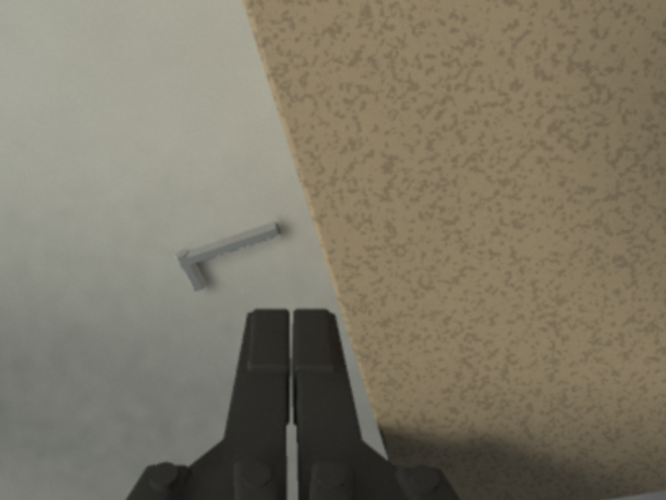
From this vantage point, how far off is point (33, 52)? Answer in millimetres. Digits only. 148
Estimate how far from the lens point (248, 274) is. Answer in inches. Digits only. 7.3
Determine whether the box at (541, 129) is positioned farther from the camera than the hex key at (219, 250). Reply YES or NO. NO
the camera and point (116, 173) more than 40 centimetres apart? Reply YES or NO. NO
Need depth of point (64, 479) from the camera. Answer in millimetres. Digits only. 231
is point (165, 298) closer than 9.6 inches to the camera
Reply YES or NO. YES
